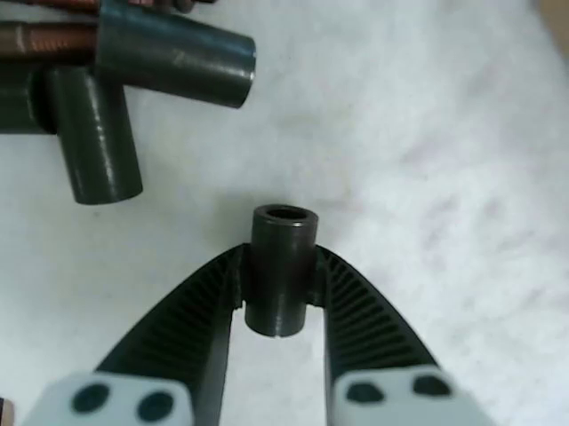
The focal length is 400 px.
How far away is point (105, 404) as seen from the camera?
2.89 inches

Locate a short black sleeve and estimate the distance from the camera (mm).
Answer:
[283,233], 119 mm

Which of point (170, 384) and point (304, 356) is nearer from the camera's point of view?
point (170, 384)

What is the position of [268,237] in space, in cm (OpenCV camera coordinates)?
(-0.7, 0.7, 12.1)

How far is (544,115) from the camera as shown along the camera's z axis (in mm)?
138

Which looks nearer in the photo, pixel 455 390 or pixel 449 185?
pixel 455 390

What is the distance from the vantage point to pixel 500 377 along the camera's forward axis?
0.585 feet

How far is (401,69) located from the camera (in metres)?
0.133

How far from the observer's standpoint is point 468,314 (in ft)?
0.547

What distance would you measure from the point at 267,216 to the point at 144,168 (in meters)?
0.051

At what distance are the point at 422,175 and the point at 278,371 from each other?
4.00 inches

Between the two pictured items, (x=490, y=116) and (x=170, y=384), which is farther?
(x=490, y=116)

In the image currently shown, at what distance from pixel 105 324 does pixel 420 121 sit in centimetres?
14.2

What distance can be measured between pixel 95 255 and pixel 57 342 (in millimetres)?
43

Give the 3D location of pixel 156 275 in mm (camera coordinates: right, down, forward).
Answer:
(-52, 24, 155)

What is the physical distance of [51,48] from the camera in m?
0.114

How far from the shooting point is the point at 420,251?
0.157 metres

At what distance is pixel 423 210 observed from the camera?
151mm
